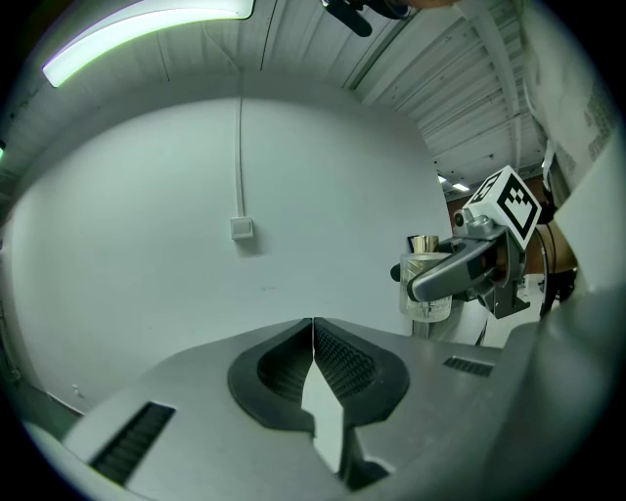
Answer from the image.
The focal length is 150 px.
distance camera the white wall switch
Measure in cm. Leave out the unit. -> 54.4
